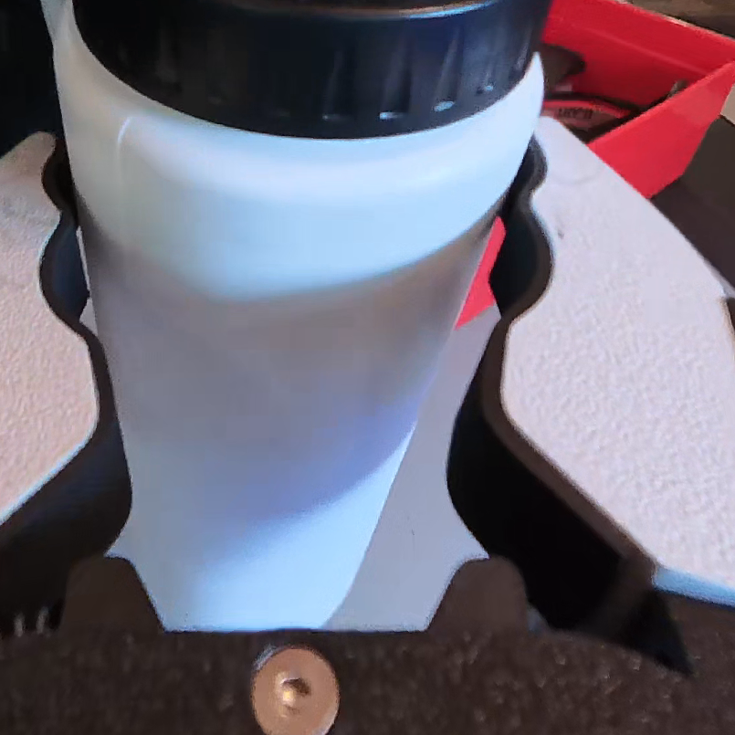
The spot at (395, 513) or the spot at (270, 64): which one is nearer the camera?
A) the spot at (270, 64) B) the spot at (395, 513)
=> A)
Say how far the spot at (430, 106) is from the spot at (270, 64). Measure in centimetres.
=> 1.9 cm
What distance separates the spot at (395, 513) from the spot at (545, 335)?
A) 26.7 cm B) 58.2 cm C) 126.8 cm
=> A)
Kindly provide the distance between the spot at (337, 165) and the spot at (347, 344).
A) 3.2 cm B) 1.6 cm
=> A)
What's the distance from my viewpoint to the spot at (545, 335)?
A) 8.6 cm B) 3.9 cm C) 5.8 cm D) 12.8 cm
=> A)
